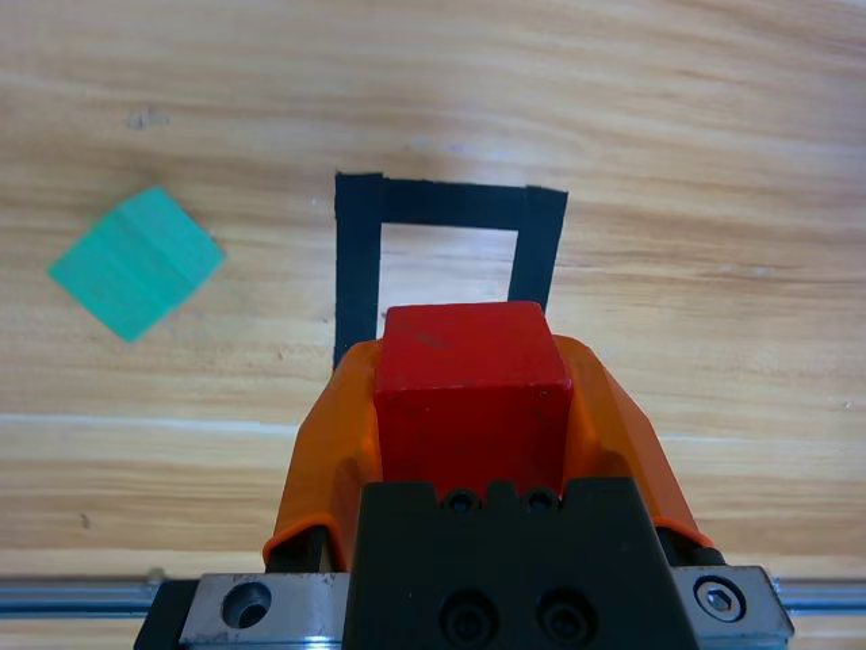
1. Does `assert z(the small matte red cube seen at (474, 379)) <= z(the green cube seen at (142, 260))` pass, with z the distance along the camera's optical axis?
Yes.
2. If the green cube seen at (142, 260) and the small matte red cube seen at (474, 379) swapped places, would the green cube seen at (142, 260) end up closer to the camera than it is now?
Yes.
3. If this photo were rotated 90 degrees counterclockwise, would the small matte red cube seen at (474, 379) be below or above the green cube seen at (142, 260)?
Above.
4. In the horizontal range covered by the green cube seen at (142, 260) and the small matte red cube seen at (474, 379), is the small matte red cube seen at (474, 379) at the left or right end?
Right.
